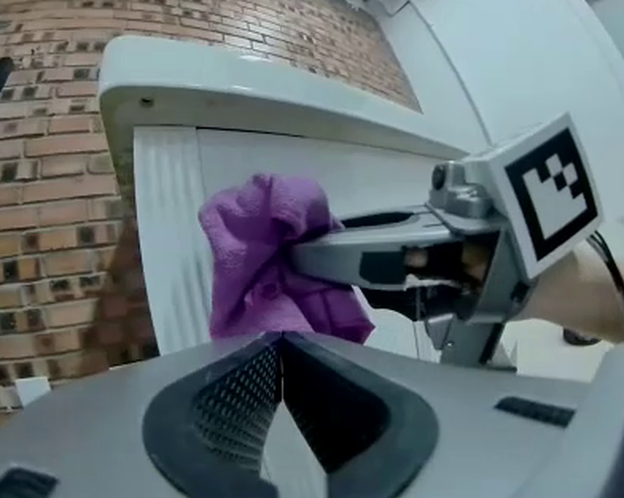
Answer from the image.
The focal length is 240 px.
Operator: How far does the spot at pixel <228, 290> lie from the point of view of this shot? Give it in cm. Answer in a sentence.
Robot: The spot at pixel <228, 290> is at a depth of 13.7 cm.
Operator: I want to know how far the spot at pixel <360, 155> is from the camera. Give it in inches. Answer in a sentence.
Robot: The spot at pixel <360, 155> sits 11.4 in from the camera.
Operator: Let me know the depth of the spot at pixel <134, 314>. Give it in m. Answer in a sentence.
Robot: Looking through the camera, the spot at pixel <134, 314> is about 0.468 m away.
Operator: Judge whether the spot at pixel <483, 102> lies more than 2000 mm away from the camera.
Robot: no
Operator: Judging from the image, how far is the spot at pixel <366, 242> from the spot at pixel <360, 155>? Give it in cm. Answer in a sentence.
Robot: In the real scene, the spot at pixel <366, 242> and the spot at pixel <360, 155> are separated by 19.4 cm, point to point.
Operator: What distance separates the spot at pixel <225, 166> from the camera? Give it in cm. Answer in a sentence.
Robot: The distance from the camera to the spot at pixel <225, 166> is 18.2 cm.
